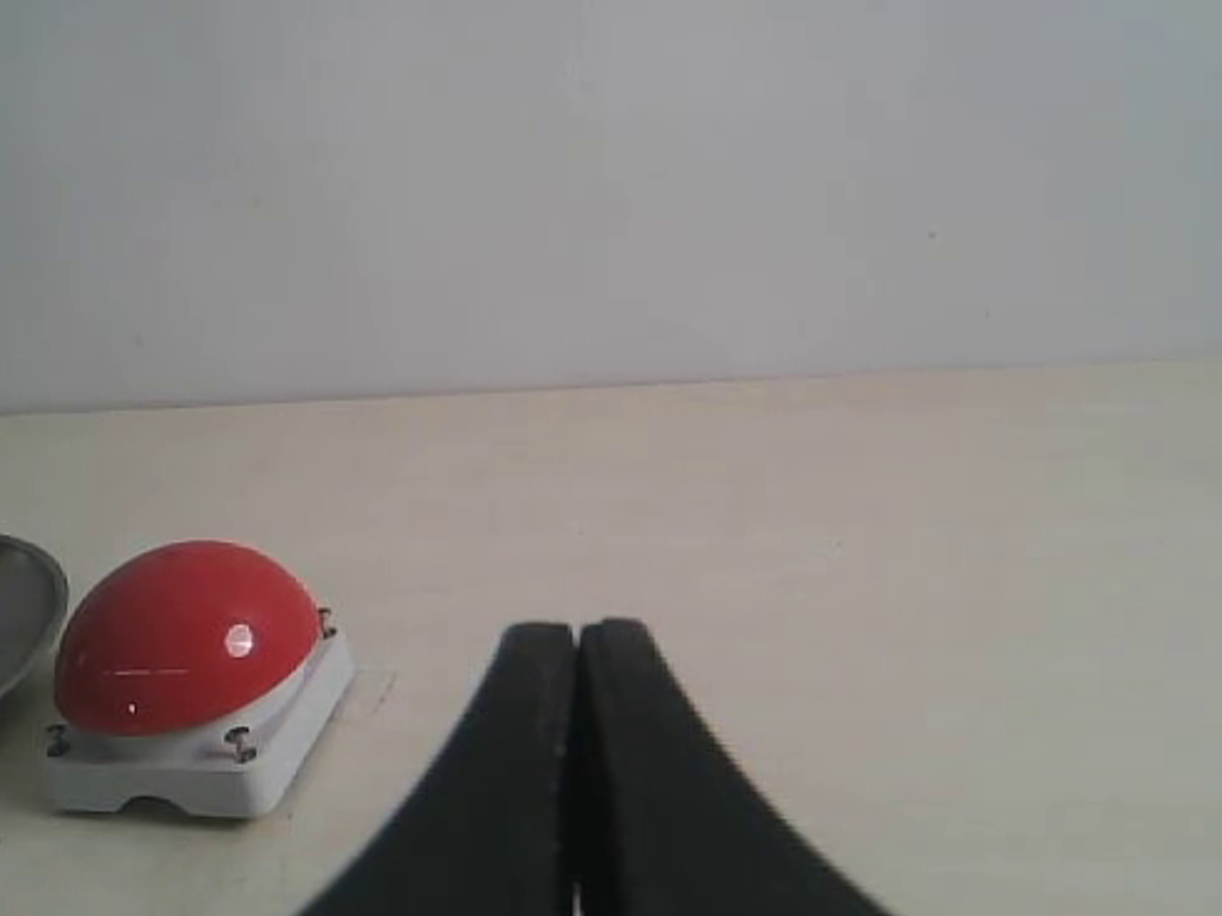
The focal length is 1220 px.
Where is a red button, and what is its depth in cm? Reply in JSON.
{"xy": [187, 633], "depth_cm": 41.3}
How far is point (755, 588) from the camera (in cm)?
50.7
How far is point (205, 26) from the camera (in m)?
0.641
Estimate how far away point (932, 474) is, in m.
0.580
